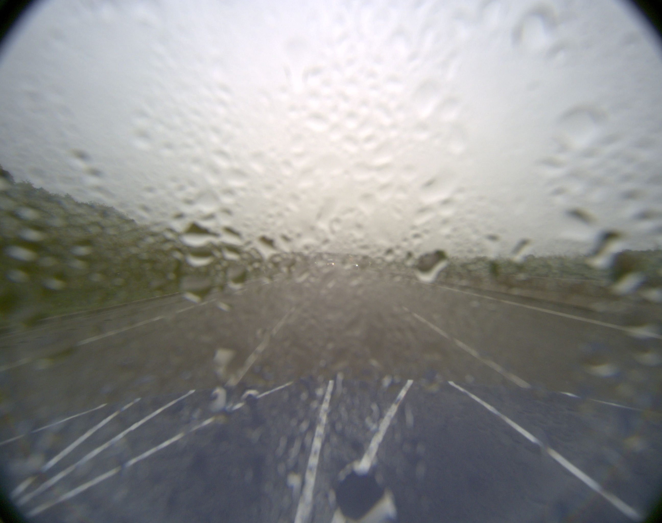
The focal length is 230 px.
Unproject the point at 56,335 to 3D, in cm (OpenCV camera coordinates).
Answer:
(-696, 181, 587)

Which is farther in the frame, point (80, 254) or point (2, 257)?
point (80, 254)

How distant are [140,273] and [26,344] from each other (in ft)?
39.4

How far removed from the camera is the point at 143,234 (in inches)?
1206

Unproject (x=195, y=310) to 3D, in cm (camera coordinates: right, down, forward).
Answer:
(-506, 171, 863)

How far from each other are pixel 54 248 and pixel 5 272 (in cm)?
399

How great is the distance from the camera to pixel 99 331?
6154mm

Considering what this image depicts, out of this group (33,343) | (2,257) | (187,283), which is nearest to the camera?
(33,343)

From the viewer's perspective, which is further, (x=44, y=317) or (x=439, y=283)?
(x=439, y=283)

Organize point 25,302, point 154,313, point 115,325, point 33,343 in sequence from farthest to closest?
point 25,302 → point 154,313 → point 115,325 → point 33,343

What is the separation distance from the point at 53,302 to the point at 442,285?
62.5 ft

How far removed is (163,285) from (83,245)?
4894 millimetres

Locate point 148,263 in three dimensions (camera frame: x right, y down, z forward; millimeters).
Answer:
(-13487, -42, 17014)

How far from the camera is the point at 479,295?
34.3 feet

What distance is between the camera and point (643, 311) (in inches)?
214

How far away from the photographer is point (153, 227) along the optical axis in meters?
36.4

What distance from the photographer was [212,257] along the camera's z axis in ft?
91.3

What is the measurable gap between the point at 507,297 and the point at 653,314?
4136 millimetres

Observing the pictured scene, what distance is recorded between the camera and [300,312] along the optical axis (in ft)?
25.3

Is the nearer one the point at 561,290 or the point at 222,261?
the point at 561,290

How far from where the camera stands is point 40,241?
40.7ft

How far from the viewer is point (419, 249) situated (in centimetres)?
317

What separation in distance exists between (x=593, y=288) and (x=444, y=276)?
859cm
